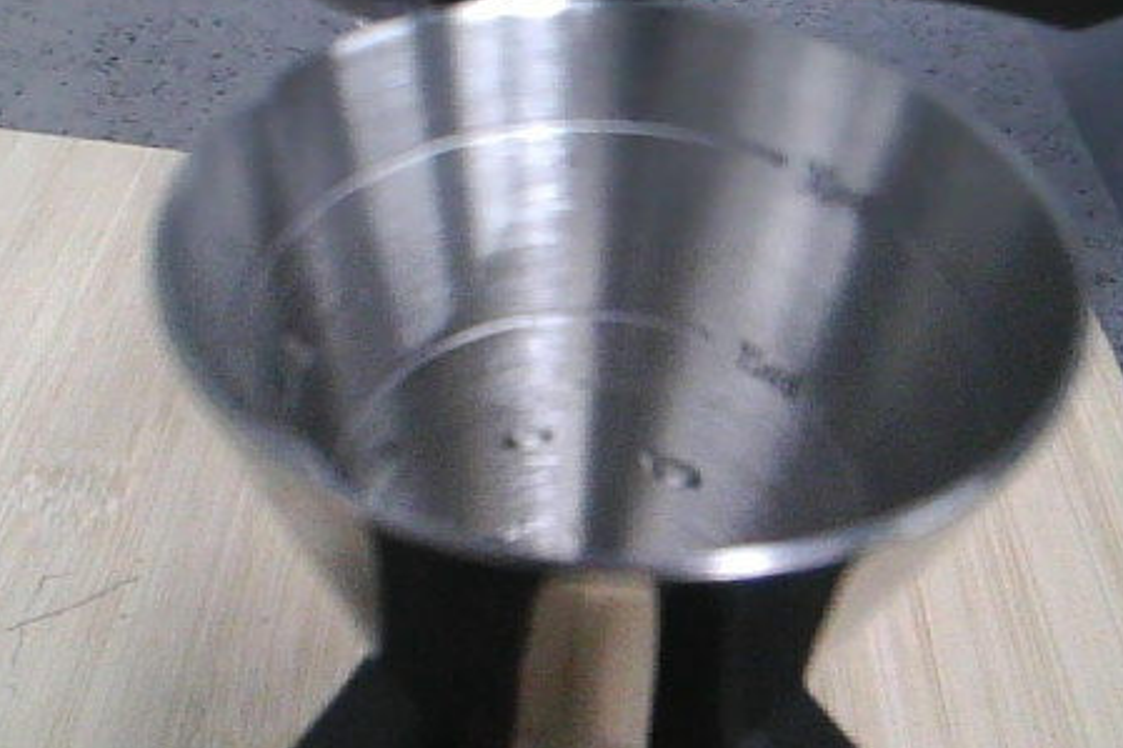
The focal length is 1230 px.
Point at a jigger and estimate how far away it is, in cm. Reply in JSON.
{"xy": [609, 318], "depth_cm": 9.8}
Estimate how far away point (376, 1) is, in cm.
12.4
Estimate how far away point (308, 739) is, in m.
0.083
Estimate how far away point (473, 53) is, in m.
0.086
